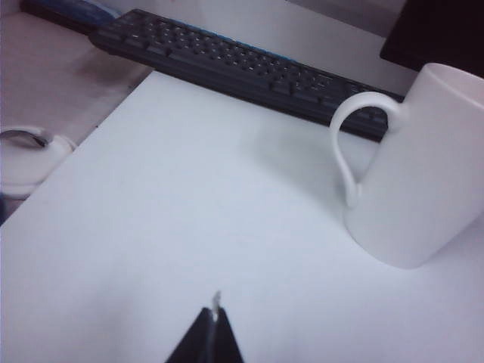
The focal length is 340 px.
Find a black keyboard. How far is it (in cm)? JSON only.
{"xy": [193, 54], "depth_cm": 38.5}
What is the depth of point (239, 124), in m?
0.34
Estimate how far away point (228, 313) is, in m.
0.18
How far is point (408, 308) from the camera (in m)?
0.22
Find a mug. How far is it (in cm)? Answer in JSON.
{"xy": [419, 193], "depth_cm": 21.5}
